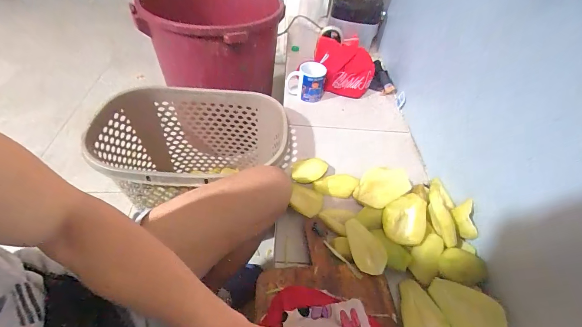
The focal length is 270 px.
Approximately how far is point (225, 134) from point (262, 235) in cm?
45.4

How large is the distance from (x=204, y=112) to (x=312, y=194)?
427 millimetres

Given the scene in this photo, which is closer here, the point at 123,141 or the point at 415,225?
the point at 415,225

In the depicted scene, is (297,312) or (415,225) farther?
(415,225)

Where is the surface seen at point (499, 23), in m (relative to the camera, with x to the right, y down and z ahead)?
(0.683, -0.459, 0.882)

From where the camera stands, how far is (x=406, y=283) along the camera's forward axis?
1.571ft

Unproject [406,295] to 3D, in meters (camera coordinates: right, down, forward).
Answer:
(0.199, 0.227, 0.463)

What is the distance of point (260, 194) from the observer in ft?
1.51

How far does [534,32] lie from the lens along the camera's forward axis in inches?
33.86

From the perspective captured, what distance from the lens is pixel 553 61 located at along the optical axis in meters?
0.84

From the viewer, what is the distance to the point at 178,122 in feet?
2.69

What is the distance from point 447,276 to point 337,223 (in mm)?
217

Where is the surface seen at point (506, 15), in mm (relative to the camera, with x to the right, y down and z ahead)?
(689, -472, 859)

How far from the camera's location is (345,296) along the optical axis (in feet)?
1.48

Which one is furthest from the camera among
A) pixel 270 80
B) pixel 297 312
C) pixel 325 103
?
pixel 270 80

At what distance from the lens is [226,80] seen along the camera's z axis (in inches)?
37.58

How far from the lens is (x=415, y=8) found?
960mm

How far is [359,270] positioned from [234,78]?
2.660ft

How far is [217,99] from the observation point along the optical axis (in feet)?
2.49

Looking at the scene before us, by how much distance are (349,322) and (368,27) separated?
1.05 meters

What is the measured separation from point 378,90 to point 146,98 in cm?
72.4

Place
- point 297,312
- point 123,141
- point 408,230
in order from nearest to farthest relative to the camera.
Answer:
point 297,312
point 408,230
point 123,141

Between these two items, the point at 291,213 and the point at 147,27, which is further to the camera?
the point at 147,27
